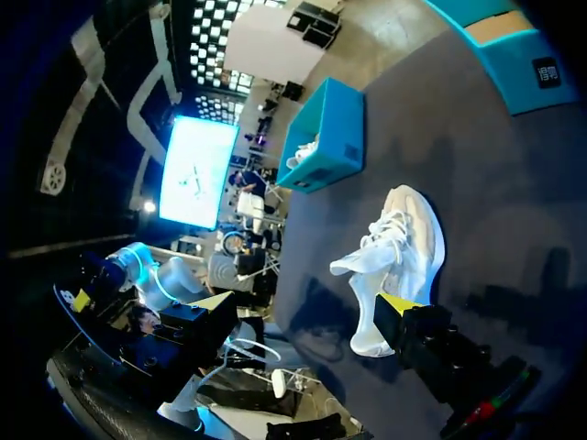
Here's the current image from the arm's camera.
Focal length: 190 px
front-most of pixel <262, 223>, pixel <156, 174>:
pixel <262, 223>
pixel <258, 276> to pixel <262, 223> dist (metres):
1.0
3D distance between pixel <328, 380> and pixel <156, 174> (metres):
6.8
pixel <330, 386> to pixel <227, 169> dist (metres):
1.7
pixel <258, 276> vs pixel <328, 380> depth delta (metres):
2.6
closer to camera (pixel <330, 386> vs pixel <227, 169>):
pixel <330, 386>
